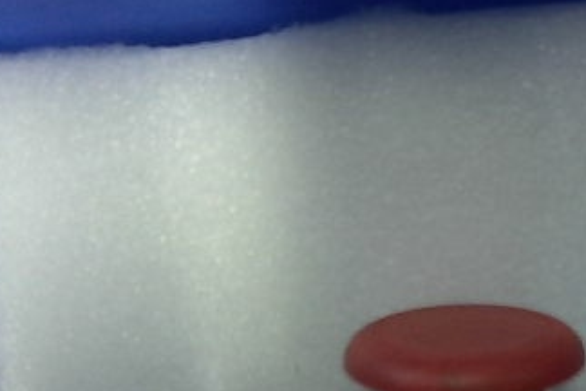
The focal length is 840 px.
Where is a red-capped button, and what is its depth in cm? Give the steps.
Position in the image: (458, 357)
Edge pixels: (346, 357), (585, 357)
Size in pixels = 585 - 346 = 239 px
Actual size ~ 3.8 cm
Depth = focal length * actual size / size in pixels = 840 * 3.8 / 239 = 13.4 cm
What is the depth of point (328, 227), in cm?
15.4
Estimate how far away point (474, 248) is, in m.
0.15
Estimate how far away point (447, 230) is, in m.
0.15
